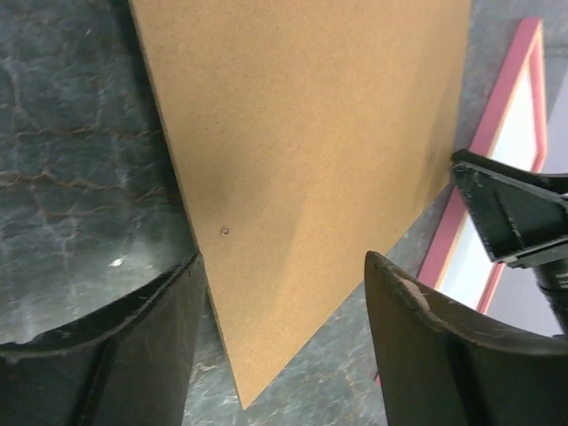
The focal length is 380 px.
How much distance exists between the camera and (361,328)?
334mm

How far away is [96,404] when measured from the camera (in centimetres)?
6.4

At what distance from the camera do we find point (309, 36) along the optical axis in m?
0.186

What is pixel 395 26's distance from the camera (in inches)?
9.42

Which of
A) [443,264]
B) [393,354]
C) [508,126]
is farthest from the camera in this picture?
[508,126]

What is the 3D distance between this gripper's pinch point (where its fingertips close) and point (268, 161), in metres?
0.060

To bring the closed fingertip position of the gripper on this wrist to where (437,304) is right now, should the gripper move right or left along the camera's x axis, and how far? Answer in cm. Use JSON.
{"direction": "right", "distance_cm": 3.7}

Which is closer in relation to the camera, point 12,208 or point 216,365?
point 12,208

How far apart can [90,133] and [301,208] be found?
119mm

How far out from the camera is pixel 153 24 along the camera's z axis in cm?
13.2

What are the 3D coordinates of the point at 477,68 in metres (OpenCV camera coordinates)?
(0.189, -0.141, 0.370)

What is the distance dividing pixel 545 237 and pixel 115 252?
28.9cm

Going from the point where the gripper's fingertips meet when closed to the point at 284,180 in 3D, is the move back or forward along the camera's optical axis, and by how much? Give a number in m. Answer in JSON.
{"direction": "forward", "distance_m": 0.053}

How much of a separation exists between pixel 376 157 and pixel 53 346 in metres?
0.235

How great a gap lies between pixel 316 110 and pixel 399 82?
0.092m

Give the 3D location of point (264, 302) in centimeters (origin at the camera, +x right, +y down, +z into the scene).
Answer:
(-1.1, 5.1, 21.8)

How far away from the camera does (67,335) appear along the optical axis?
0.075m

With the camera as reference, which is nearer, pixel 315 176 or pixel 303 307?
pixel 315 176

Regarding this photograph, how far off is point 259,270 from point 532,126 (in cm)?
57.1

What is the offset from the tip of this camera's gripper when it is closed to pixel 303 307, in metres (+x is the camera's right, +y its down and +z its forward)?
(0.012, 0.043, 0.101)

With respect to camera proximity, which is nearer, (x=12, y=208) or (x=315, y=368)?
(x=12, y=208)

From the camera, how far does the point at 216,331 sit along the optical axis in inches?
7.94

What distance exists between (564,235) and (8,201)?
1.061 ft

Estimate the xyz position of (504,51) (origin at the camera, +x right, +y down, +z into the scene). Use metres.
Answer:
(0.243, -0.178, 0.416)

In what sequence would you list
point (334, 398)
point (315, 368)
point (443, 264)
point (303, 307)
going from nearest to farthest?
point (303, 307), point (315, 368), point (334, 398), point (443, 264)

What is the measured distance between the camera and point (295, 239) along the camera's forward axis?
22.3 centimetres

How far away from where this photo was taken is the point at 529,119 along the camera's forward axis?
0.558 m
